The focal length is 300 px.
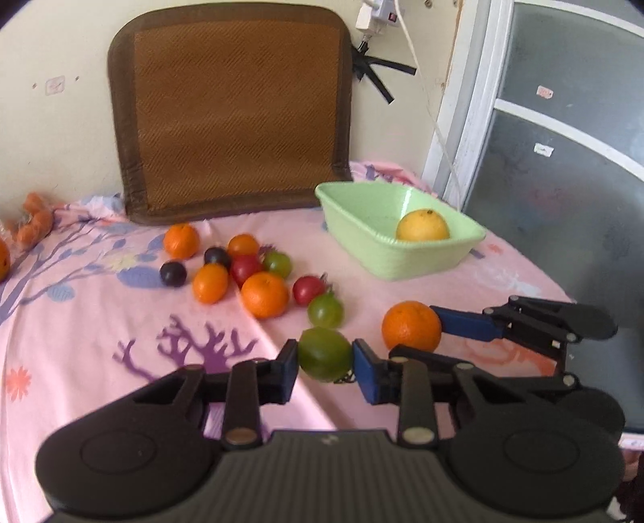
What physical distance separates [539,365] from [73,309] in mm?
434

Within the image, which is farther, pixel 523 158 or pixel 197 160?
pixel 523 158

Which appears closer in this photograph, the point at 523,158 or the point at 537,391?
the point at 537,391

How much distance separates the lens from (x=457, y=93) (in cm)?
53.1

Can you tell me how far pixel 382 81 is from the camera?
482 millimetres

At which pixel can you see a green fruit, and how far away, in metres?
(324, 354), 0.139 metres

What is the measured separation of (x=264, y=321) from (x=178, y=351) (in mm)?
71

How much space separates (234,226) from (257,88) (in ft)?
0.728

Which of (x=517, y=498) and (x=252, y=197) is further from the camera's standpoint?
(x=252, y=197)

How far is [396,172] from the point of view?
1.901 feet

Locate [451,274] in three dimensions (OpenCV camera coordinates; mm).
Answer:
(145, -3, 335)

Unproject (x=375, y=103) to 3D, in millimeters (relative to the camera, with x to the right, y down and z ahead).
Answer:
(90, -335, 508)

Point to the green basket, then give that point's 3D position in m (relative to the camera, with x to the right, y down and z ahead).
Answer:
(422,262), at (0.094, -0.015, 0.293)

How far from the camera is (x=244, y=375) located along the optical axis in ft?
0.298

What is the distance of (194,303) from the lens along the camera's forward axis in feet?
0.763

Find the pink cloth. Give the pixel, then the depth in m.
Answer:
(100, 322), 0.192 m

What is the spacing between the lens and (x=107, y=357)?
6.64 inches

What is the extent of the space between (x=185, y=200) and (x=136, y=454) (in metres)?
0.418

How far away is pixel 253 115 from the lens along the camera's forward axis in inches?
15.66

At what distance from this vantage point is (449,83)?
0.539 meters
